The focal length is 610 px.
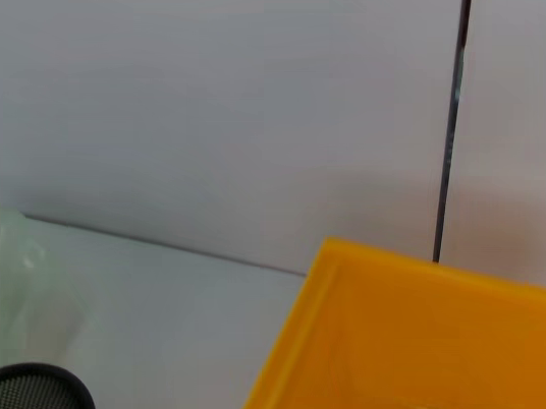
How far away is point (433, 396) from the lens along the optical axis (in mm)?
363

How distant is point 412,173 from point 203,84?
13.3cm

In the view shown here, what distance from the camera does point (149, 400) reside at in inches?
15.25

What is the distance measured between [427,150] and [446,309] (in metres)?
0.087

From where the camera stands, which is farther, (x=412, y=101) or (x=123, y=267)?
(x=123, y=267)

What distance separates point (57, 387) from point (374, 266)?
6.48 inches

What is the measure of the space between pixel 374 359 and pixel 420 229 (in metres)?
0.086

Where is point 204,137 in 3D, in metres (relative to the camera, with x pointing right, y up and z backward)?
(-0.044, 0.043, -0.394)

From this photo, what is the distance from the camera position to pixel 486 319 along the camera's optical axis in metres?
0.317

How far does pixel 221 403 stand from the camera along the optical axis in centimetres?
38.1

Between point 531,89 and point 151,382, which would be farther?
point 151,382

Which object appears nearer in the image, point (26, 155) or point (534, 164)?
point (534, 164)

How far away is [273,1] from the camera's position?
30.8 cm

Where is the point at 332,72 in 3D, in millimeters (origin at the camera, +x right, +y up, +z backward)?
(32, 70, -326)

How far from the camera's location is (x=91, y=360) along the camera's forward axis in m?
0.414

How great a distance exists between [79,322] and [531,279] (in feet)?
0.991

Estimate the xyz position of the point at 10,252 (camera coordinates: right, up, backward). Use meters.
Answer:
(-0.192, -0.035, -0.455)

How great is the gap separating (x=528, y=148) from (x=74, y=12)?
262mm

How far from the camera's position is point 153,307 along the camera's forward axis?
1.446 feet

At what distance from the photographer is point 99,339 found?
1.396ft

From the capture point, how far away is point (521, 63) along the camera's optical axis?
289 millimetres
